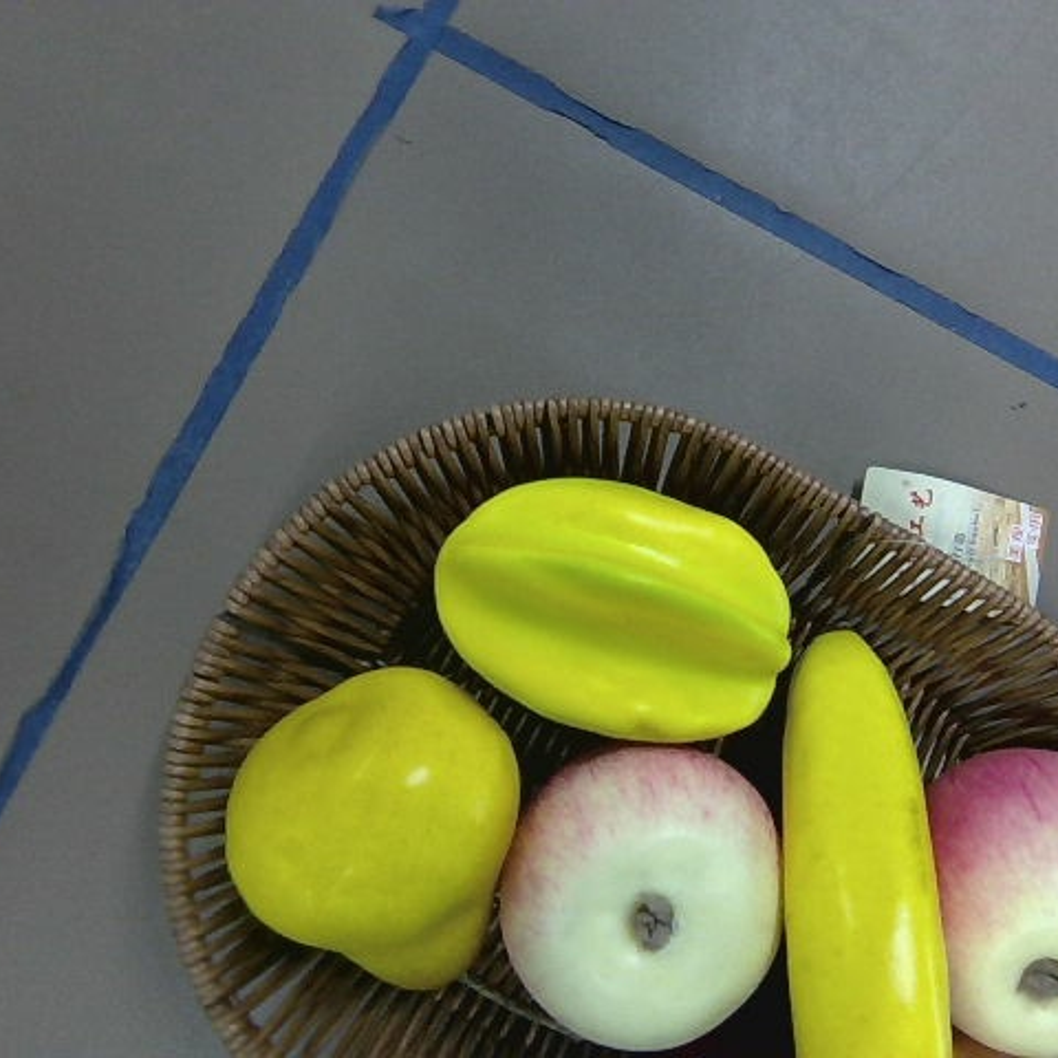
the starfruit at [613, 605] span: 10.2 cm
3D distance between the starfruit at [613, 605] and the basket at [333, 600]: 9.2 cm
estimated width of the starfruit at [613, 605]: 6.9 cm
